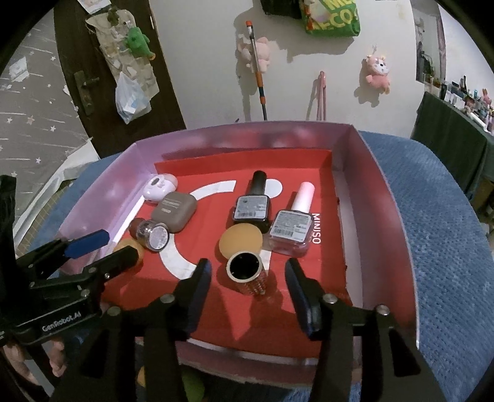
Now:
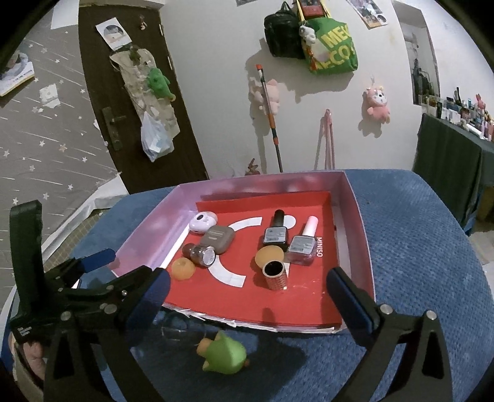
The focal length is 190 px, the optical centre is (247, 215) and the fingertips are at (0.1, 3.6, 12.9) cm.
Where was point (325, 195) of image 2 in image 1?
[324, 154]
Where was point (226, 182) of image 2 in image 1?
[194, 135]
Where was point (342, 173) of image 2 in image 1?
[351, 126]
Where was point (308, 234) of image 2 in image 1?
[301, 208]
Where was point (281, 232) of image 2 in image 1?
[260, 203]
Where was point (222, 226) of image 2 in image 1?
[182, 193]
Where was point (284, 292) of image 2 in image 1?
[262, 299]
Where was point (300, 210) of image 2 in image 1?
[289, 173]
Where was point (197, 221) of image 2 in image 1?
[151, 187]
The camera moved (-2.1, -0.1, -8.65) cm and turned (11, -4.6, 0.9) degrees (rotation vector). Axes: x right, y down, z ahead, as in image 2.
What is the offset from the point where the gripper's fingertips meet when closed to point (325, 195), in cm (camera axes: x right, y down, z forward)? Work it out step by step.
In image 1: (324, 154)
Lens distortion: small
Without the rotation = (324, 154) rotated by (-11, 4.6, -0.9) degrees = (338, 190)
Parallax in x = 338 - 325 = 13 px
Pixels from centre = 338 - 247 = 91 px
Depth = (focal length · move right - pixels from centre · move ahead) / parallax = (190 · (-2.1) - 91 · (-8.65)) / 13 = (-399 - (-787.15)) / 13 = 388.15 / 13 = 29.9 cm
Right of the camera ≈ 13.0 cm
Down from the camera ≈ -3.3 cm
Offset = (right, down, depth) - fingertips = (13.0, -3.3, 29.9) - (0.1, 3.6, 12.9) = (12.9, -6.9, 17.0) cm
Would closing now pinch that exact spot? no
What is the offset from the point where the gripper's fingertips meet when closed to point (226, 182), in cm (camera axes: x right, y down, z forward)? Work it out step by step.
In image 1: (194, 135)
Lens distortion: too large to triangulate
Depth ≈ 33.7 cm
Right of the camera = (x - centre x) · depth / focal length = (226 - 247) · 33.7 / 190 = -3.7 cm
Down from the camera = (y - centre y) · depth / focal length = (182 - 215) · 33.7 / 190 = -5.9 cm
Offset = (right, down, depth) - fingertips = (-3.7, -5.9, 33.7) - (0.1, 3.6, 12.9) = (-3.8, -9.5, 20.8) cm
Would closing now pinch that exact spot? no
